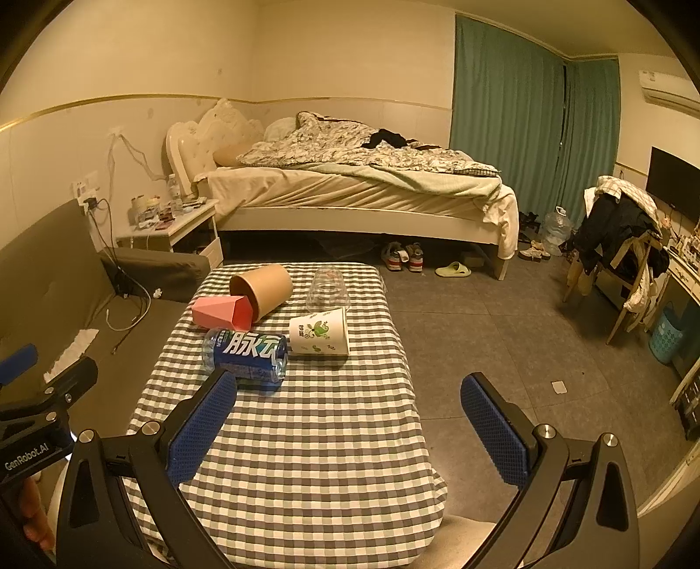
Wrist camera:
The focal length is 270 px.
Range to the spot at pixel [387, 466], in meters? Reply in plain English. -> Looking through the camera, the spot at pixel [387, 466] is about 0.26 m away.
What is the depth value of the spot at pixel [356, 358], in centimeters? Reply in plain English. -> Looking through the camera, the spot at pixel [356, 358] is about 40 cm away.
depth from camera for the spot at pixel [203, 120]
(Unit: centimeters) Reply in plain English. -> The spot at pixel [203, 120] sits 141 cm from the camera.
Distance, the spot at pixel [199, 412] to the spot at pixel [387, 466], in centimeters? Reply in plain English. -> A string stretched from the spot at pixel [199, 412] to the spot at pixel [387, 466] would measure 26 cm.
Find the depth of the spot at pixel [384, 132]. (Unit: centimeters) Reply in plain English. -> Along the camera's viewing axis, the spot at pixel [384, 132] is 184 cm out.
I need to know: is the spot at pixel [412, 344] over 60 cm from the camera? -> Yes.
